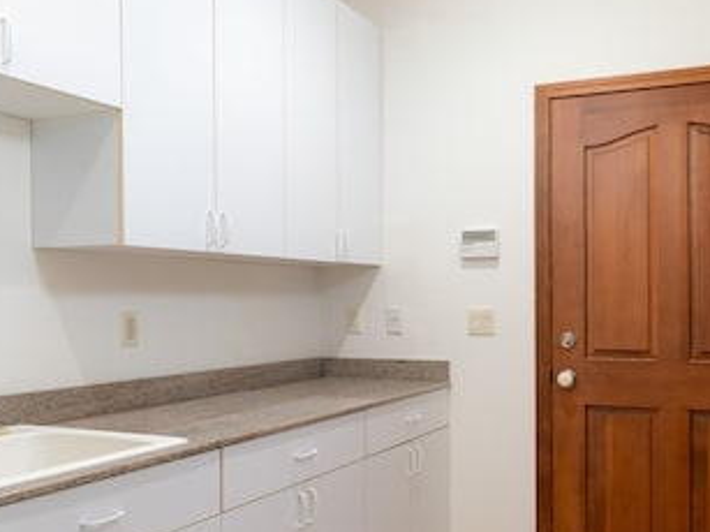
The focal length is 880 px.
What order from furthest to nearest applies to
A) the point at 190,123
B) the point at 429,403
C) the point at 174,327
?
the point at 429,403 > the point at 174,327 > the point at 190,123

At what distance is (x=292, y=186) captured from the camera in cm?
300

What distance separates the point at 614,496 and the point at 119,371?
1915 mm

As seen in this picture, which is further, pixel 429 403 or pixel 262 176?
pixel 429 403

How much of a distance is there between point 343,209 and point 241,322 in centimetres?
58

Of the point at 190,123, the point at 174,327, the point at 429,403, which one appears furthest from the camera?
the point at 429,403

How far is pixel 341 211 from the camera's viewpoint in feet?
11.0

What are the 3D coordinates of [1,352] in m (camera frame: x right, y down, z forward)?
(-0.91, 0.22, 2.20)

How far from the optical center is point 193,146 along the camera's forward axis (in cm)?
246

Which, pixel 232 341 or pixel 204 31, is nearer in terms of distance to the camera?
pixel 204 31

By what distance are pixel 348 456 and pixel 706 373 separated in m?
1.38

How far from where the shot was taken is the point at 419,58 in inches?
145

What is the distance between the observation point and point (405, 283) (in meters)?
3.67

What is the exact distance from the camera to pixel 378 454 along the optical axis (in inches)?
117

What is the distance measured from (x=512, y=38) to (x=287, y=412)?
184cm

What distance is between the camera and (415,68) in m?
3.69

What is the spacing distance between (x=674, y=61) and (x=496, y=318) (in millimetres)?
1157

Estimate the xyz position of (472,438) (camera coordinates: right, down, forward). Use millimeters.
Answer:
(473, 699, 3557)

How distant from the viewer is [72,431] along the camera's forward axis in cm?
216

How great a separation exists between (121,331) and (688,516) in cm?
214

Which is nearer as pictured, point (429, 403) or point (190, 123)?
point (190, 123)

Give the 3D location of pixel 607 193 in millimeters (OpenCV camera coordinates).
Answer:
(947, -273, 3363)

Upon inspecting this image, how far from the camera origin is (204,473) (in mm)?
2037
